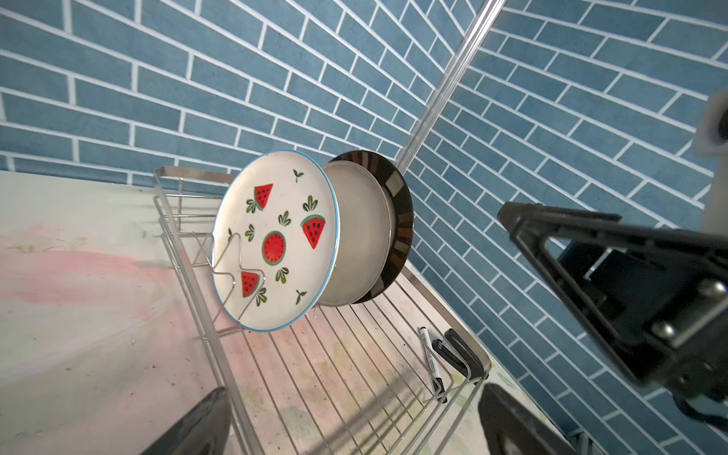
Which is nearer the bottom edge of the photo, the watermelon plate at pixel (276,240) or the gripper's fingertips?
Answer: the gripper's fingertips
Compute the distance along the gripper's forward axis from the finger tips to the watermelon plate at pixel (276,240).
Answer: 228mm
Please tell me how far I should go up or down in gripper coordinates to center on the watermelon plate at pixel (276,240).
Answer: 46mm down
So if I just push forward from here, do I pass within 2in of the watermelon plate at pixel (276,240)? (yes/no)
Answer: no
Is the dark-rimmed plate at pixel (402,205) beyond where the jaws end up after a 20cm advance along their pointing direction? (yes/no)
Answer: yes
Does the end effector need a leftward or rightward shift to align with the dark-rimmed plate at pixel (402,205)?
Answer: right
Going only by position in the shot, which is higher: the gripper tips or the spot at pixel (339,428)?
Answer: the gripper tips
